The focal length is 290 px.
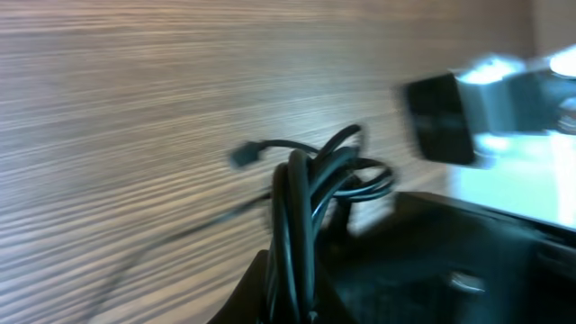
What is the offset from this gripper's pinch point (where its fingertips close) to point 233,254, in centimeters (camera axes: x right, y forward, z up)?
(-5.3, 19.2, -5.7)

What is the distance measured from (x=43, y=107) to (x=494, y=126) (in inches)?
11.04

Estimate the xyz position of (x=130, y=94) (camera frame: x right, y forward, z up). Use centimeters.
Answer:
(-13.0, 24.0, 5.6)

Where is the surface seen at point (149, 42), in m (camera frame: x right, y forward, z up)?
(-0.118, 0.246, 0.102)

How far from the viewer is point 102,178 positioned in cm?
23.1

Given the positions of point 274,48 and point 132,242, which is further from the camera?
point 274,48

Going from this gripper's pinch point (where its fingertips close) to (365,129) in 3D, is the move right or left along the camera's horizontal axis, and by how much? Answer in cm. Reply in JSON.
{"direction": "right", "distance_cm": 10.0}

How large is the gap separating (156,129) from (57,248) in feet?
0.381

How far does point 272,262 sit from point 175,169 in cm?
20.9

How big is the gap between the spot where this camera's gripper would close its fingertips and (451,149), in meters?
0.094

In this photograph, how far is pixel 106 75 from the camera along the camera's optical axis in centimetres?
23.1

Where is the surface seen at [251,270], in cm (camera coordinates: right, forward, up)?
(-1.0, 7.7, -2.8)

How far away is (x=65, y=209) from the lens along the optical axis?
0.219m

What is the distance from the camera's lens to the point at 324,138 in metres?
0.342

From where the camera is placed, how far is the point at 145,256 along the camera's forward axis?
9.73 inches

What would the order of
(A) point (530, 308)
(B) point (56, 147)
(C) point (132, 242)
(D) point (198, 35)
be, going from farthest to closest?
1. (D) point (198, 35)
2. (C) point (132, 242)
3. (B) point (56, 147)
4. (A) point (530, 308)

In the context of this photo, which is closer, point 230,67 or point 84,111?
point 84,111

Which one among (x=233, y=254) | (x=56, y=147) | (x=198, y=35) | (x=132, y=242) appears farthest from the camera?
(x=233, y=254)

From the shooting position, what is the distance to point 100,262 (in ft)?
0.757

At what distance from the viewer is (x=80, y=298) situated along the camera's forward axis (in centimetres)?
22.4

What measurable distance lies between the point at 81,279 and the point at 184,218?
8.8 cm

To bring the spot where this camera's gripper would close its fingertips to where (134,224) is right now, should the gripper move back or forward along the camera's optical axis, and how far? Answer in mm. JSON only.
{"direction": "forward", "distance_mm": 148}

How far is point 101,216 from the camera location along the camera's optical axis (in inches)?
9.08

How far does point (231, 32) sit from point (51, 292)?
0.263m

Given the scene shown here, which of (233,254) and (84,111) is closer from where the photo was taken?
(84,111)

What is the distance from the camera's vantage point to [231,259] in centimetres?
28.7

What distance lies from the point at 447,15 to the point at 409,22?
10.2 cm
